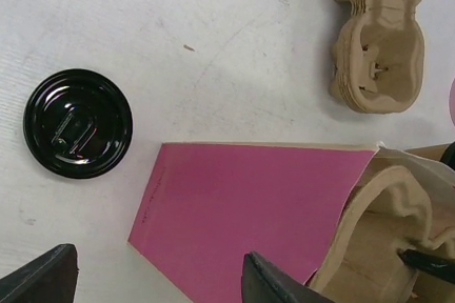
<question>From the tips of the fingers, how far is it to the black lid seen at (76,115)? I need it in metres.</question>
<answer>0.234 m</answer>
